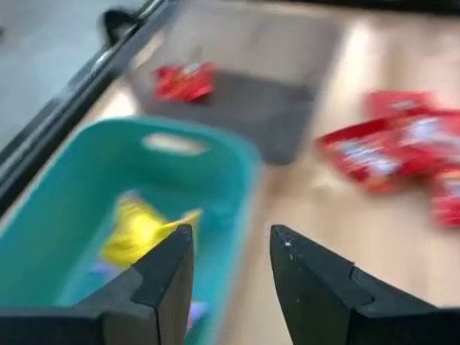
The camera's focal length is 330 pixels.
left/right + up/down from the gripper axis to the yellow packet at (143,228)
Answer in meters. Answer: Left 0.056 metres / down 0.063 metres
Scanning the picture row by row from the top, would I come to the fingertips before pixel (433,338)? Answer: Yes
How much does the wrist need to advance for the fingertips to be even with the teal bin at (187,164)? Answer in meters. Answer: ~0.163 metres
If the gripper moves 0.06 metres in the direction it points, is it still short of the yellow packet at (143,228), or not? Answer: Yes
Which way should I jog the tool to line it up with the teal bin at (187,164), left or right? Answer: Left
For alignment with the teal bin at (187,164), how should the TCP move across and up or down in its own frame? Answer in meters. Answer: Left 0.024 metres / down 0.024 metres
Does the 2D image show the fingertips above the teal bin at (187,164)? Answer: No
